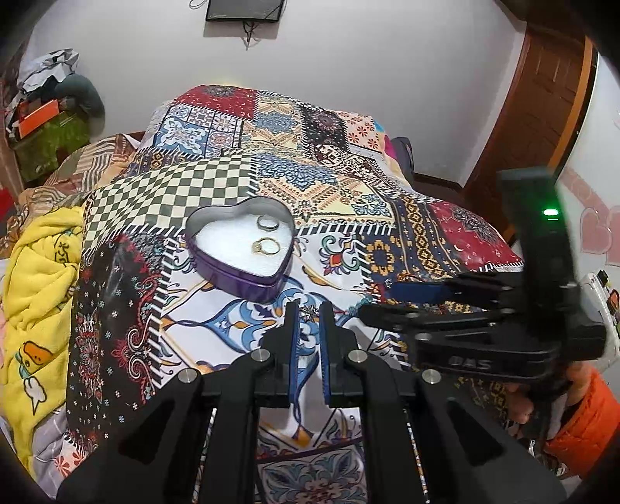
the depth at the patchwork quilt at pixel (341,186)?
31.4 centimetres
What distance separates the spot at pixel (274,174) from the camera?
28.5 centimetres
